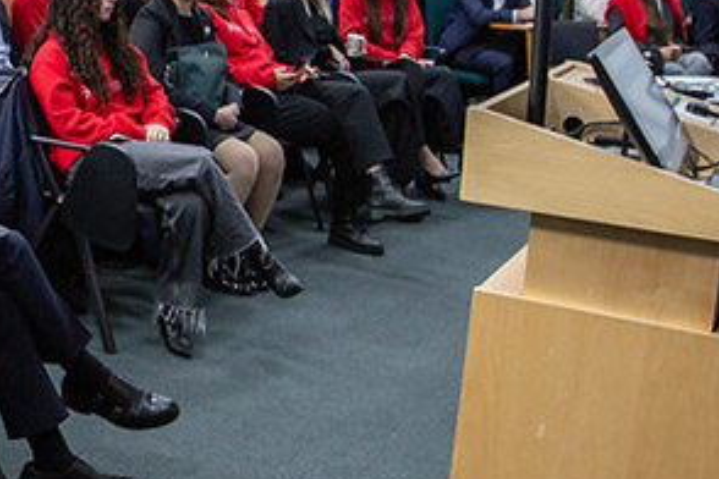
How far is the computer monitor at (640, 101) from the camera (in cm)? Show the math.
Endpoints: (607, 37), (681, 173)
Physical span ≈ 28.2 cm
Span in pixels = sqrt((681 - 607)^2 + (173 - 37)^2) = 155 px
Focal length ≈ 1300 px
Distance from the camera = focal length * physical span / span in pixels = 1300 * 28.2 / 155 = 236.5 cm
